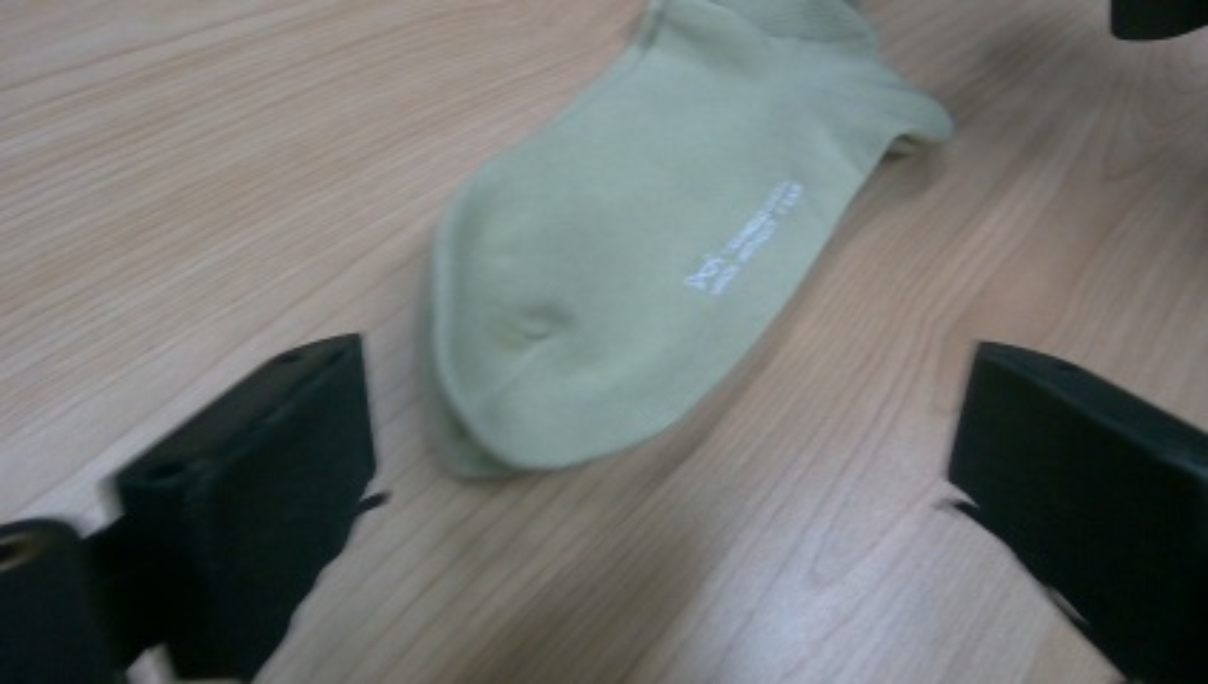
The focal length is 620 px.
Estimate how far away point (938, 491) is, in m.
0.149
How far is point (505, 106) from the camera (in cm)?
17.9
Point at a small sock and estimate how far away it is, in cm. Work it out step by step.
Location: (631, 235)
Opposite edges: (551, 124), (757, 337)
Span in pixels = √((757 - 551)² + (337 - 124)²) = 296 px
True span ≈ 8.3 cm
Distance from the camera = focal length · true span / span in pixels = 620 · 8.3 / 296 = 17.4 cm
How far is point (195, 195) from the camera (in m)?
0.149
